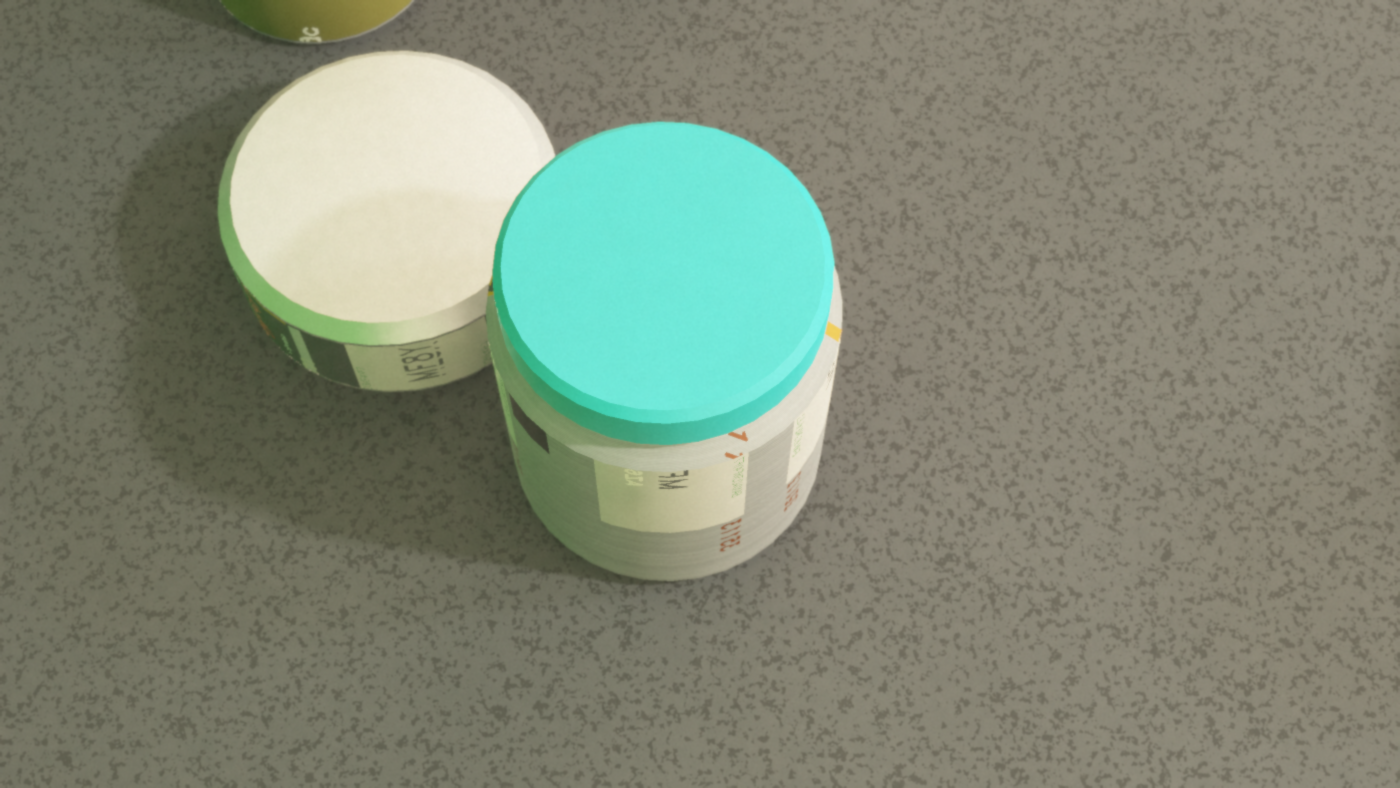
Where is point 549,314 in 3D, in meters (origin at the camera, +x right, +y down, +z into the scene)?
(-0.031, -0.016, 0.376)

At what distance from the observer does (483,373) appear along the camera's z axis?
0.476 m

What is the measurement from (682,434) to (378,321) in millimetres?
104

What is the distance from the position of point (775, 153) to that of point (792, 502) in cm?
11.2

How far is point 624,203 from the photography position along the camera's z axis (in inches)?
15.25

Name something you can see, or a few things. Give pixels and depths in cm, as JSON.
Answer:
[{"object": "can", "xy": [378, 215], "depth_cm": 45.5}]

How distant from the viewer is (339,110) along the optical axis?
1.535 feet

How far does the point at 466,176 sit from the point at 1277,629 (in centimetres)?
22.7

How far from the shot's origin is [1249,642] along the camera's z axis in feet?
1.469

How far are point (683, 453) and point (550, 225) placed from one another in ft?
0.180

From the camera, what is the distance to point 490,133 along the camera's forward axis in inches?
18.32

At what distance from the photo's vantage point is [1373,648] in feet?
1.467

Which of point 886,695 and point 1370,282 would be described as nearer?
point 886,695

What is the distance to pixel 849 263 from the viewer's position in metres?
0.490

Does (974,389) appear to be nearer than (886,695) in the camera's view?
No

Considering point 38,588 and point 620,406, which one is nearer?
point 620,406

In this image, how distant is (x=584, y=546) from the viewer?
0.440 meters

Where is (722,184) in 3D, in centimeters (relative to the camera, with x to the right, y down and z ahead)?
(0.5, -4.4, 38.9)
